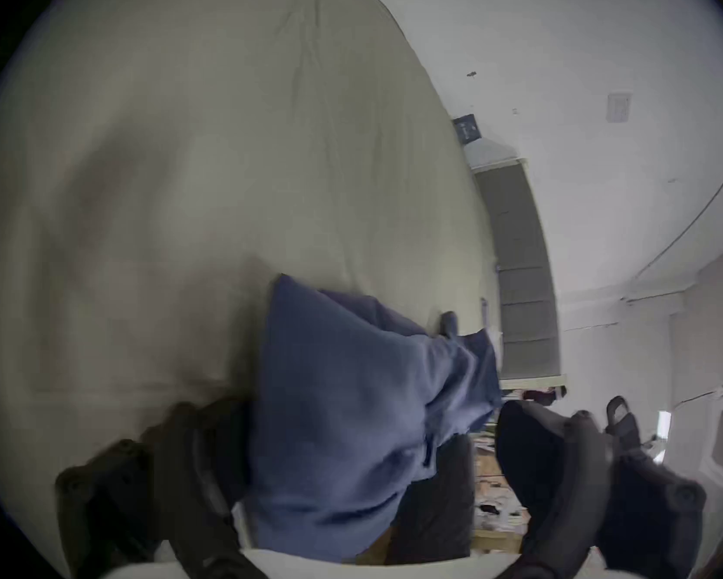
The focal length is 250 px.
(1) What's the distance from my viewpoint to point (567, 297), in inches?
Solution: 145.9
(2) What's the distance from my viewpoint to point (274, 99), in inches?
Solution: 4.5
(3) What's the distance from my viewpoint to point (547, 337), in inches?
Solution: 31.9
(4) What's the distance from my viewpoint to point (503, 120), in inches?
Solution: 35.6
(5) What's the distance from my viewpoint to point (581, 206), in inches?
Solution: 53.8
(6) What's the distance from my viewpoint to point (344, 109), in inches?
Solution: 6.9
